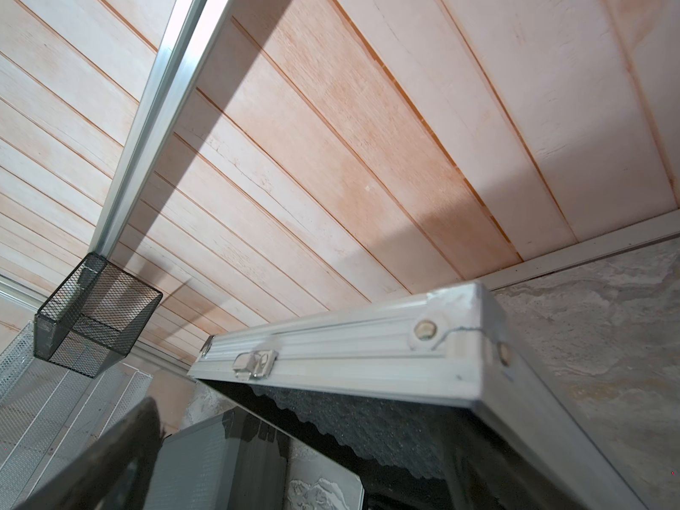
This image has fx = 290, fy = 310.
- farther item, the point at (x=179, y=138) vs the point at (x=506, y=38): The point at (x=179, y=138)
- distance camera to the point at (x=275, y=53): 24.3 cm
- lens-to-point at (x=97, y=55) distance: 25.6 cm
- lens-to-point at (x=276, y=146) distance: 30.9 cm
